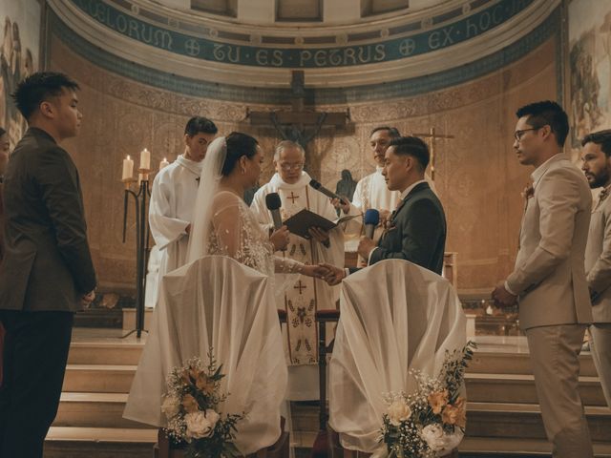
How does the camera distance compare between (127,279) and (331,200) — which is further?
(127,279)

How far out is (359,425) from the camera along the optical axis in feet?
9.78

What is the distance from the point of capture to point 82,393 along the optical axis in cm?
481

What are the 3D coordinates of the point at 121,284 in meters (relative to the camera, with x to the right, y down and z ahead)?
(-2.32, 0.71, 9.37)

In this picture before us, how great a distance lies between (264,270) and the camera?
3.56 m

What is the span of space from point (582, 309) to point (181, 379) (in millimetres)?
1840

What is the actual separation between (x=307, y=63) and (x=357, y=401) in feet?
28.8

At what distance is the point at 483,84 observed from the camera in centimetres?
968

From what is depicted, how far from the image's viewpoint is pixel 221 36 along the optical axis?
1088 cm

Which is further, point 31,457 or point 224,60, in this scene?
point 224,60

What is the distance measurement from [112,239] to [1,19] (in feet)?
10.7

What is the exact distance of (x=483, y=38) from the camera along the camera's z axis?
962 centimetres

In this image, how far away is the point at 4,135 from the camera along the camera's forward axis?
4215mm

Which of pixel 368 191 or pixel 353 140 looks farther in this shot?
pixel 353 140

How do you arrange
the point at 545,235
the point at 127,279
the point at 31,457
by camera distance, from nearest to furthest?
the point at 31,457, the point at 545,235, the point at 127,279

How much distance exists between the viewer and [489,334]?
873 centimetres

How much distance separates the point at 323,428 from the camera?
4008mm

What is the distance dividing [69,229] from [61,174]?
9.2 inches

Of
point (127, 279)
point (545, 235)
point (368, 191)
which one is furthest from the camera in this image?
point (127, 279)

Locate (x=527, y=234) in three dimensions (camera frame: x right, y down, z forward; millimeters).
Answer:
(1084, 26, 3621)

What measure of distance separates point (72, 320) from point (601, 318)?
8.56 ft

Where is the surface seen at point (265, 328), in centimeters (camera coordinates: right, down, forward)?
(-17, 42, 313)

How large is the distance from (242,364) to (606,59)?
18.4 feet
